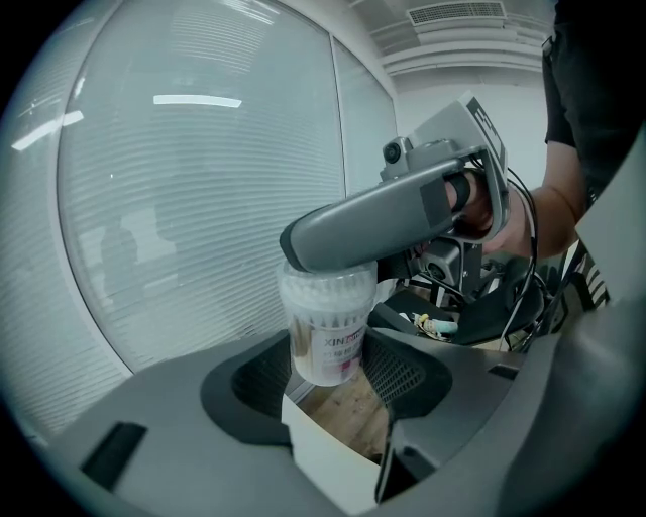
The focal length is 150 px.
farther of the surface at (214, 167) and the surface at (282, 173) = surface at (282, 173)
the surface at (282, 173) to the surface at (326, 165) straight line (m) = 0.24
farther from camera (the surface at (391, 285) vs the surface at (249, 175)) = surface at (391, 285)
